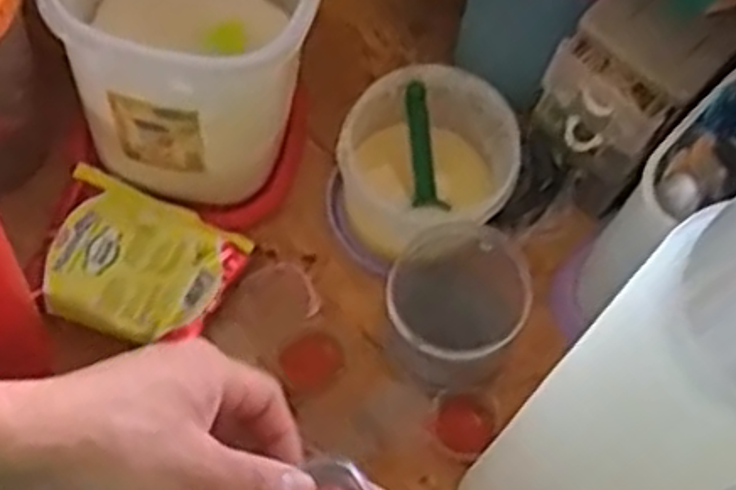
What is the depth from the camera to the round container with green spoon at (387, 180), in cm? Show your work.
Edge pixels: (383, 76), (383, 273)
Actual size across the line of sight ≈ 13.9 cm
Size in pixels = 273 - 76 = 197 px
Focal length ≈ 990 px
Depth = focal length × actual size / size in pixels = 990 × 13.9 / 197 = 69.9 cm
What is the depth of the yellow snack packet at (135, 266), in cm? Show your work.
Edge pixels: (55, 232), (217, 306)
Actual size across the line of sight ≈ 12.6 cm
Size in pixels = √((217 - 55)² + (306 - 232)²) = 178 px
Depth = focal length × actual size / size in pixels = 990 × 12.6 / 178 = 70.1 cm
